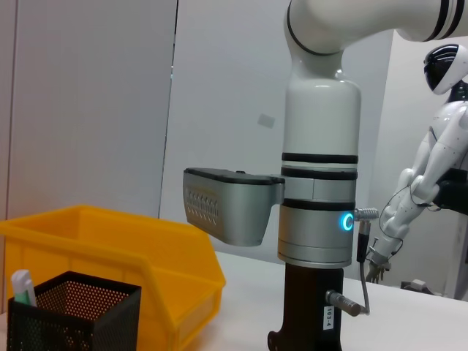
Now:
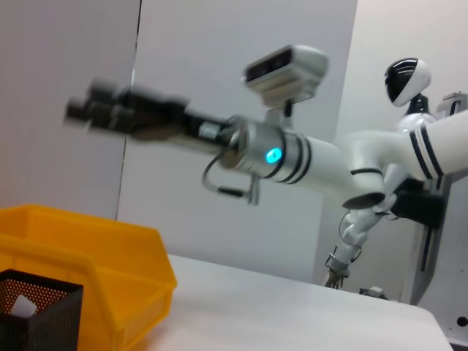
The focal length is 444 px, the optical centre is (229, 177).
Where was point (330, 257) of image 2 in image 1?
[370, 250]
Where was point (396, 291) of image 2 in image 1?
[439, 284]
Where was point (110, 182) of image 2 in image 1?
[153, 181]
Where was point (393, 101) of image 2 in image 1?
[433, 89]
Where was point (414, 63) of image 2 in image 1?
[455, 50]
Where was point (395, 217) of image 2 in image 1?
[438, 208]
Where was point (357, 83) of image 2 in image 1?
[394, 71]
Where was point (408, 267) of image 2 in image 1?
[452, 259]
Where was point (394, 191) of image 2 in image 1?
[436, 182]
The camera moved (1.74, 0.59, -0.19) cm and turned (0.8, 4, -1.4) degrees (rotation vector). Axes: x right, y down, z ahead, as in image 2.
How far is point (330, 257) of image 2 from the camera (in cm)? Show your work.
In image 1: (370, 250)
Lens distortion: small
Without the rotation = (370, 250) rotated by (-0.8, -4, 1.4) degrees = (335, 258)
Parallax in x = 335 − 330 = 5 px, too small to triangulate
Estimated depth ≈ 205.5 cm
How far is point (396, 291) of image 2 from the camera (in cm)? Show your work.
In image 1: (439, 284)
Lens distortion: small
Without the rotation = (439, 284) rotated by (-0.8, -4, 1.4) degrees = (400, 292)
Parallax in x = 400 − 396 = 4 px, too small to triangulate
Estimated depth ≈ 254.0 cm
